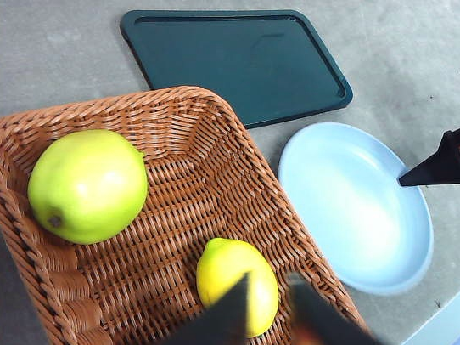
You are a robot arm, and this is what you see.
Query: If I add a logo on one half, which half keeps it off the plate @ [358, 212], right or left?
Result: left
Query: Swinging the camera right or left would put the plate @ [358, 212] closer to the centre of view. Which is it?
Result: right
